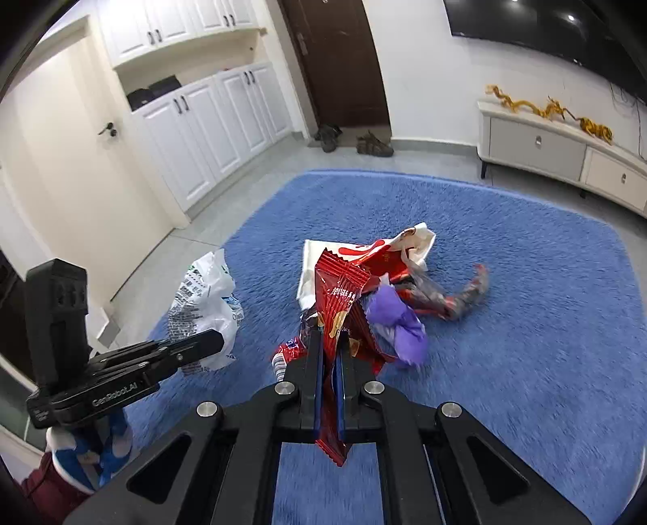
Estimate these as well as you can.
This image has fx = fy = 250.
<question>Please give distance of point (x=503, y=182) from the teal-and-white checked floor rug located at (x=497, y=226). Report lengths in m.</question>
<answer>I don't see a teal-and-white checked floor rug.</answer>
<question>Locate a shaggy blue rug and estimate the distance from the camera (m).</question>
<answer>(x=526, y=323), 0.17 m</answer>
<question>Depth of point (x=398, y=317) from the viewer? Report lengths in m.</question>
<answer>The camera depth at point (x=398, y=317) is 0.18 m.</answer>
